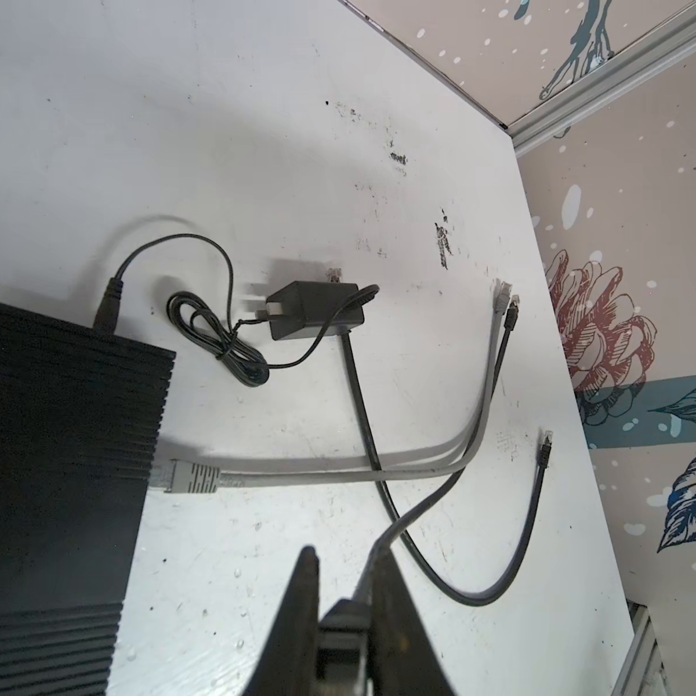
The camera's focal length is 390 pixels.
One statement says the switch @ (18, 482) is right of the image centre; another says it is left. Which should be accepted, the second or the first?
the second
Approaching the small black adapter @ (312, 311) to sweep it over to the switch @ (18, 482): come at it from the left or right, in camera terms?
right
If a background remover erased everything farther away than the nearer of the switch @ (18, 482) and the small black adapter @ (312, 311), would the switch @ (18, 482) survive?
yes
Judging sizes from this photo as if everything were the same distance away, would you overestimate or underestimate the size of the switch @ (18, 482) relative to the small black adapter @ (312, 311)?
overestimate
